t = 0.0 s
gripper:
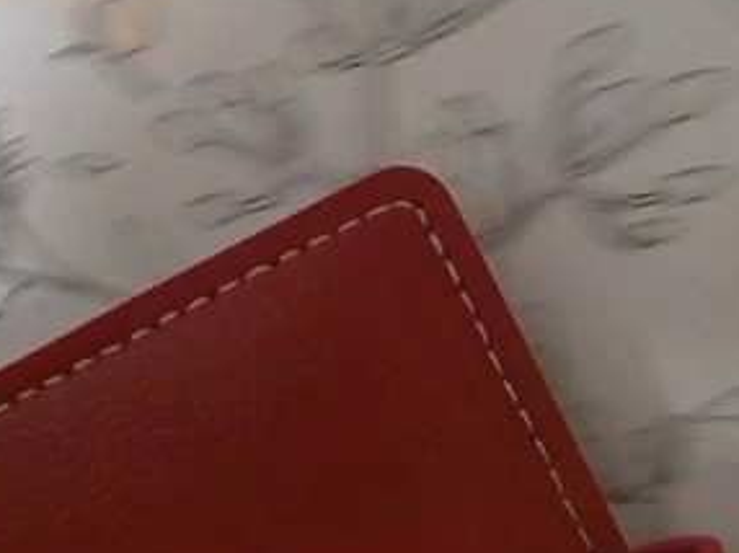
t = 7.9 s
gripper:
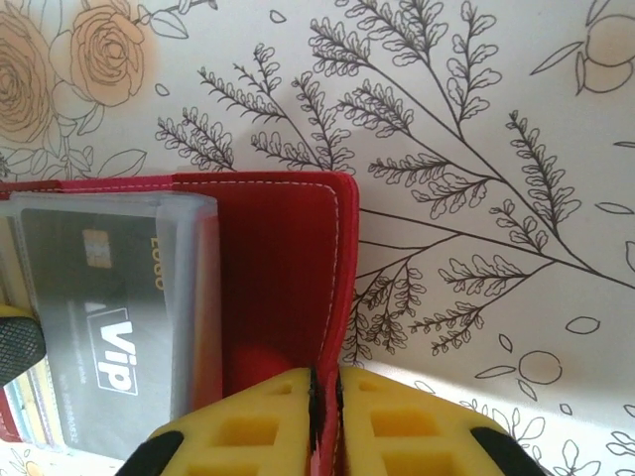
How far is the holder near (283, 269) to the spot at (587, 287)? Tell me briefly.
About 70 millimeters.
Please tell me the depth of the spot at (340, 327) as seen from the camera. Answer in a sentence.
The camera is 97 millimeters from the spot at (340, 327).
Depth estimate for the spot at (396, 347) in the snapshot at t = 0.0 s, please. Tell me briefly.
Close to 95 millimeters.
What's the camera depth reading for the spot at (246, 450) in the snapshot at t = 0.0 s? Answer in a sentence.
That's 95 millimeters.
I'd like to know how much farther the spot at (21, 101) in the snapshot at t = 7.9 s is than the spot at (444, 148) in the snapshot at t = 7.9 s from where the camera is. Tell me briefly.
Something like 36 millimeters.
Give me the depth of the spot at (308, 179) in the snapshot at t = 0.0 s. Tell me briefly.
Maybe 106 millimeters.
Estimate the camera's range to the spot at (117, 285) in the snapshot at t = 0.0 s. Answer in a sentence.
That's 110 millimeters.
